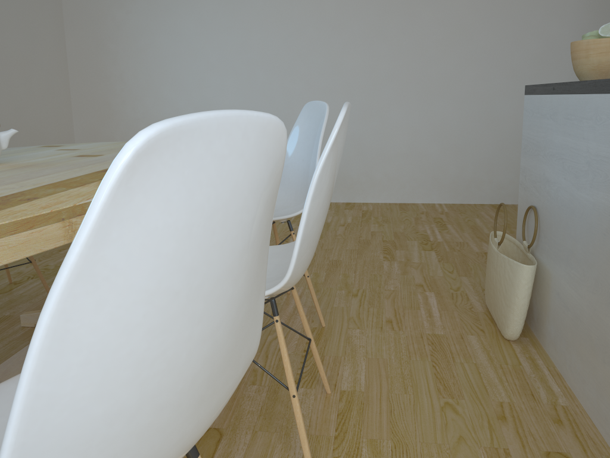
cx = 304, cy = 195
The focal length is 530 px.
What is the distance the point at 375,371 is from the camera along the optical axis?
5.84 ft

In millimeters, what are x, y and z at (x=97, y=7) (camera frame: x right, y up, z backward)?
(-1822, 1655, -4641)

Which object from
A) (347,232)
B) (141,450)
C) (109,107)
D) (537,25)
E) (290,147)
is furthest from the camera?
(109,107)

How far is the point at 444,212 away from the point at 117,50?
3.16 m

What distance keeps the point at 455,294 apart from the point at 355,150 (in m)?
2.29

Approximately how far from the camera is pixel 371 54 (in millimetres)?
4409

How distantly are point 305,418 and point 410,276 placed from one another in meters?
1.33

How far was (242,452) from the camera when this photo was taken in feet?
4.53

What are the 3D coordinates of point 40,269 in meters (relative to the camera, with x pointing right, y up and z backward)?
(-1.47, -0.41, -2.93)

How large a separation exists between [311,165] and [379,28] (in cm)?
264

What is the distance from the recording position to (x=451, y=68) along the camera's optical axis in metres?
4.34

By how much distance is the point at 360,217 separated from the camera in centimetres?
408

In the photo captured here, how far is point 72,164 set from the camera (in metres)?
1.58

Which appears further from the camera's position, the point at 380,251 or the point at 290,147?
the point at 380,251

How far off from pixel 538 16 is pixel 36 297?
4032mm

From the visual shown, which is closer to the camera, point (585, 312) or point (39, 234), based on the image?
point (39, 234)

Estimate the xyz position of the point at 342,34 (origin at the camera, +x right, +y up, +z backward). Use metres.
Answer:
(0.31, 1.34, -4.41)

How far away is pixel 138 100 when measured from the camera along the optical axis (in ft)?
15.6

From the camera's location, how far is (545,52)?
4227 mm

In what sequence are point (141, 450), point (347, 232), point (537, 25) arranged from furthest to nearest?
point (537, 25) → point (347, 232) → point (141, 450)

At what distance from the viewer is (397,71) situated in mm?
4405

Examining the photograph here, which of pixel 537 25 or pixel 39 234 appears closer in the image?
pixel 39 234

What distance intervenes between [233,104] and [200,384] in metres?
4.19
